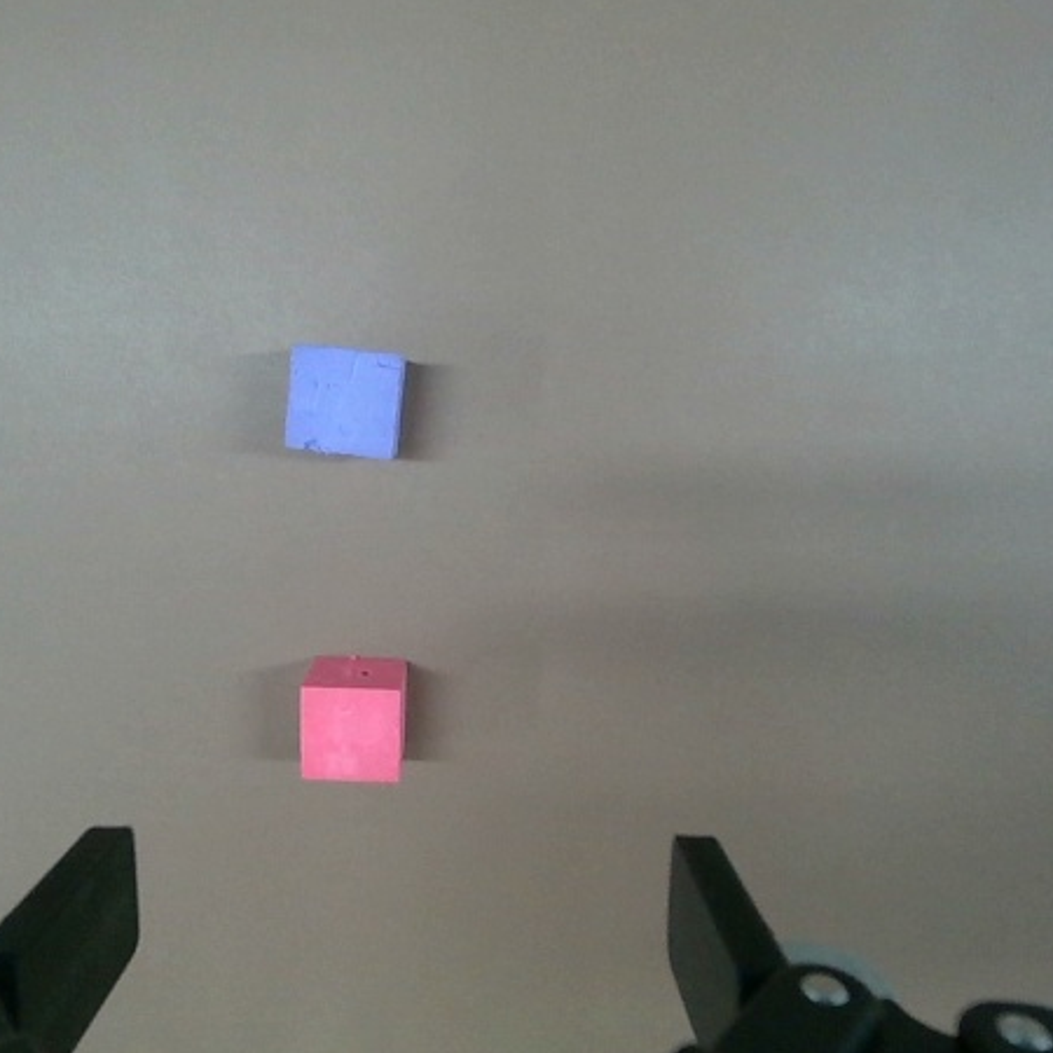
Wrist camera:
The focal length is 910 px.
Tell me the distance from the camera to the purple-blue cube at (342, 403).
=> 509 millimetres
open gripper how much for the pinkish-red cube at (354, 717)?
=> 63 millimetres
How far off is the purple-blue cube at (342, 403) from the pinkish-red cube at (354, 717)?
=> 185 millimetres
